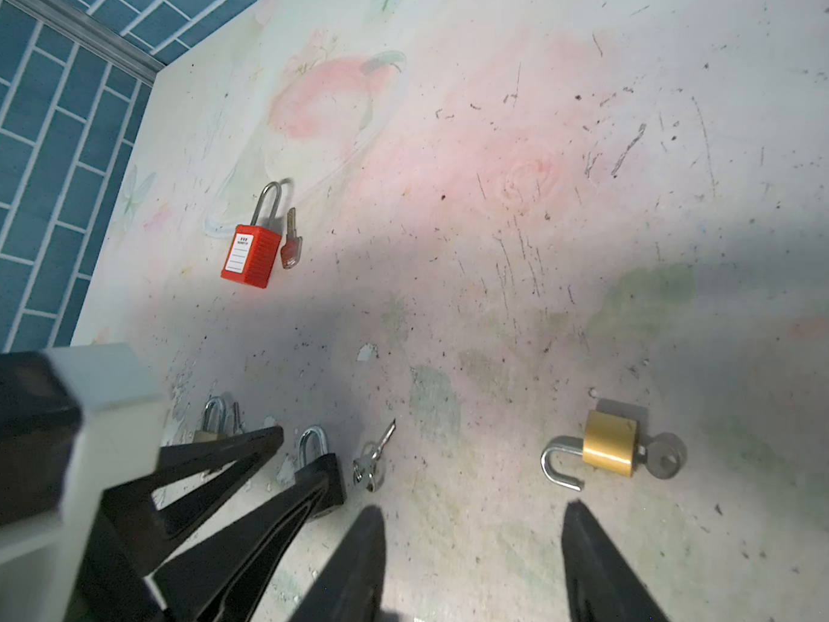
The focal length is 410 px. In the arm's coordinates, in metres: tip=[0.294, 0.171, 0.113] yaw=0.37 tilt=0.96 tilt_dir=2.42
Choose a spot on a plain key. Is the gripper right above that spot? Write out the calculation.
Plain key: at (660, 457)
Where the gripper would land: (592, 492)
Offset right in the image ≈ 0.030 m
Offset up in the image ≈ 0.013 m
Image right, in the arm's axes = (cos(yaw), sin(yaw)) = (cos(0.37), sin(0.37)) = (0.932, 0.362)
Image up, in the arm's axes = (-sin(yaw), cos(yaw)) = (-0.362, 0.932)
Move = offset right × image right + offset up × image up = 0.030 × (0.932, 0.362) + 0.013 × (-0.362, 0.932) = (0.023, 0.023) m
New position = tip + move = (0.294, 0.171) + (0.023, 0.023) = (0.317, 0.194) m
Distance to move = √(0.023² + 0.023²) = 0.033 m
Lined up (within 0.02 m)? 0.033 ≥ 0.02, so no
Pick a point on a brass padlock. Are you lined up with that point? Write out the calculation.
Brass padlock: at (609, 442)
Where the gripper would land: (592, 492)
Offset right in the image ≈ 0.011 m
Offset up in the image ≈ 0.018 m
Image right, in the arm's axes = (cos(yaw), sin(yaw)) = (cos(0.37), sin(0.37)) = (0.932, 0.362)
Image up, in the arm's axes = (-sin(yaw), cos(yaw)) = (-0.362, 0.932)
Move = offset right × image right + offset up × image up = 0.011 × (0.932, 0.362) + 0.018 × (-0.362, 0.932) = (0.004, 0.021) m
New position = tip + move = (0.294, 0.171) + (0.004, 0.021) = (0.298, 0.192) m
Distance to move = √(0.004² + 0.021²) = 0.021 m
Lined up (within 0.02 m)? 0.021 ≥ 0.02, so no
